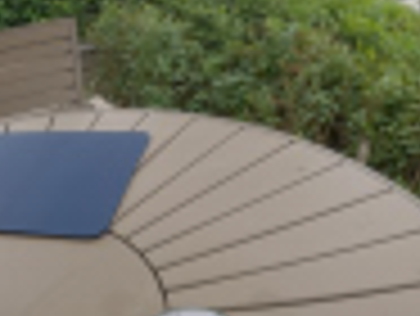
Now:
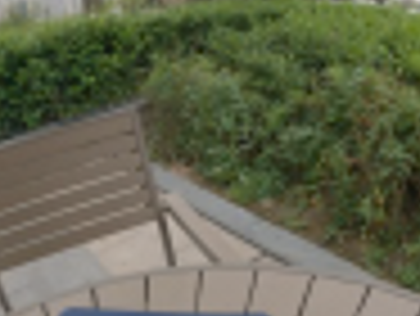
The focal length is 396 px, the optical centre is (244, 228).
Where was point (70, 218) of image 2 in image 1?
[1, 110]
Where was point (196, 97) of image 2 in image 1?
[138, 41]
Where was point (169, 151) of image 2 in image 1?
[107, 90]
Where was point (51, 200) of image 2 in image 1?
out of view
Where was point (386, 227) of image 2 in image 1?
hidden
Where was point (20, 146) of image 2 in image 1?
out of view
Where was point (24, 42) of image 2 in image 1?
out of view
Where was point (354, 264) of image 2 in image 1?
hidden
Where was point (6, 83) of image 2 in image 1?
out of view
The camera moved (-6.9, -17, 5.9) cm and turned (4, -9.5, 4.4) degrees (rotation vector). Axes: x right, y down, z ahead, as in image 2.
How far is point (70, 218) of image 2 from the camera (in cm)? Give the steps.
In image 1: (1, 110)
Lens distortion: too large to triangulate
Depth ≈ 87.4 cm
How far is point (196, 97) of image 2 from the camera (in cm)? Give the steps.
In image 1: (138, 41)
Lens distortion: too large to triangulate
Depth ≈ 235.6 cm
